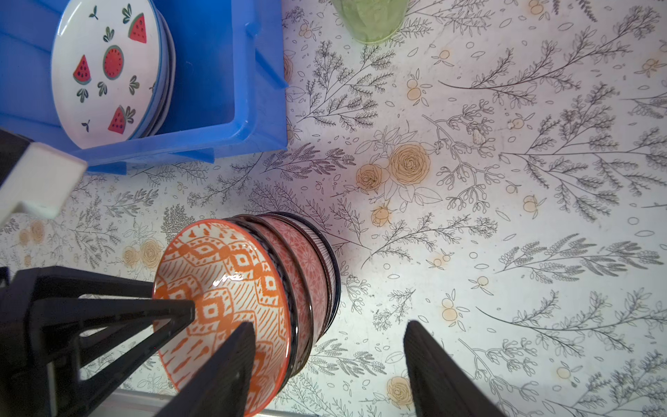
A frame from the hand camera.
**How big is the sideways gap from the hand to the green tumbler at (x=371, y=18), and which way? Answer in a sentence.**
The lateral offset of the green tumbler at (x=371, y=18) from the gripper fingertips is 39mm right.

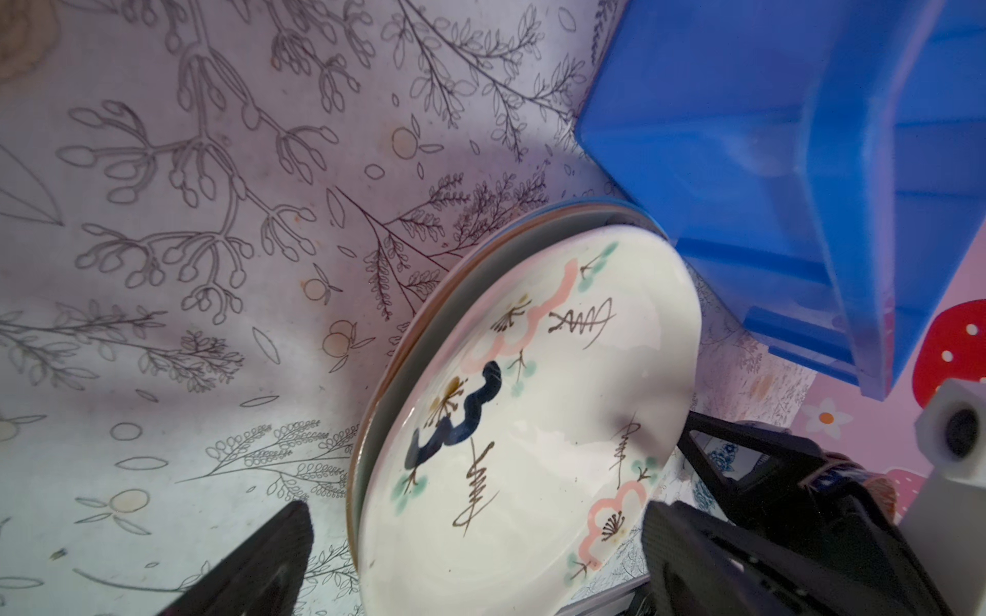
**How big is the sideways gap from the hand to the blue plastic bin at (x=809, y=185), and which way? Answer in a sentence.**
The lateral offset of the blue plastic bin at (x=809, y=185) from the gripper fingertips is 86mm right.

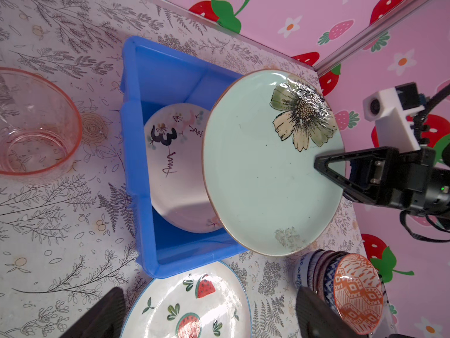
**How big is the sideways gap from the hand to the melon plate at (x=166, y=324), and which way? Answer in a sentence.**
The lateral offset of the melon plate at (x=166, y=324) from the gripper fingertips is 60mm left.

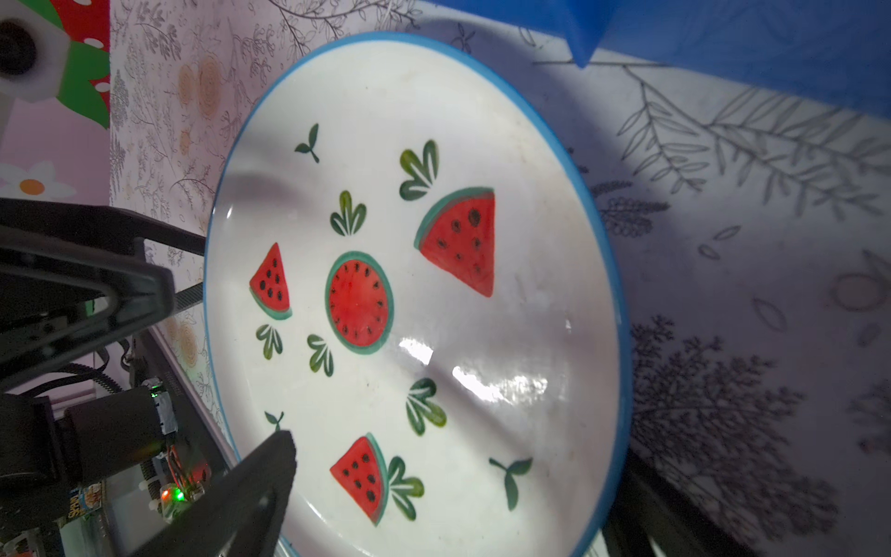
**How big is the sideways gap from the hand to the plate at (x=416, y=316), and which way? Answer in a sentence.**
The lateral offset of the plate at (x=416, y=316) from the gripper fingertips is 8mm left.

